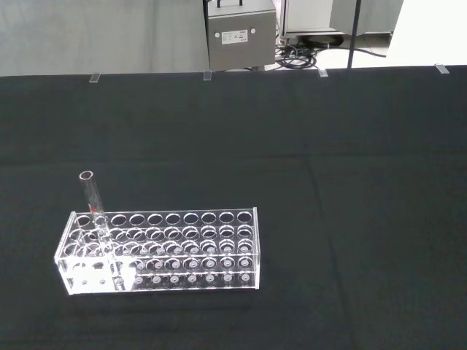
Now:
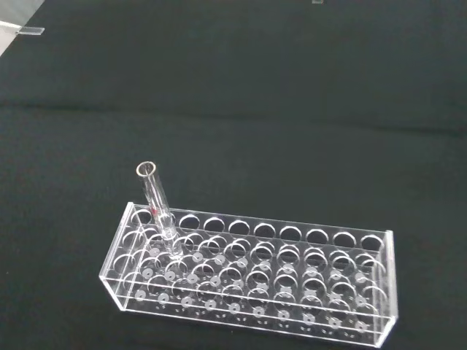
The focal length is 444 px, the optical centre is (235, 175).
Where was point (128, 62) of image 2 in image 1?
[60, 129]
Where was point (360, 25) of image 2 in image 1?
[237, 93]
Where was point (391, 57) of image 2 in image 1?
[260, 113]
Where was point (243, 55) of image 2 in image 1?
[152, 117]
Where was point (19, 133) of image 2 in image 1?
out of view
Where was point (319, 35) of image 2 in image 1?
[209, 101]
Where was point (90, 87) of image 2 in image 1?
[29, 148]
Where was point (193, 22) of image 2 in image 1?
[111, 98]
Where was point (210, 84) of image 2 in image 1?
[128, 139]
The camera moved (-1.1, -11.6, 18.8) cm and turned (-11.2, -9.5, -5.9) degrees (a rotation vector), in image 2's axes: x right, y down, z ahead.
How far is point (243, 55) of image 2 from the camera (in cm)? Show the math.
In image 1: (152, 117)
Lens distortion: small
Corrected for the turn = (152, 117) rotated by (11.2, 9.5, 5.9) degrees = (236, 22)
Shift in y = 22 - 55 = -33 px
Pixels from centre = 22 - 175 = -153 px
Depth = (focal length · move down - pixels from centre · move ahead) / shift = (444 · (-11.6) - (-153) · 18.8) / (-33) = (-5150.4 - (-2876.4)) / (-33) = -2274 / (-33) = 68.9 cm
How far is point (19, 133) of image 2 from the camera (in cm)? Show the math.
In image 1: out of view, so can't triangulate
Estimated depth ≈ 60.9 cm
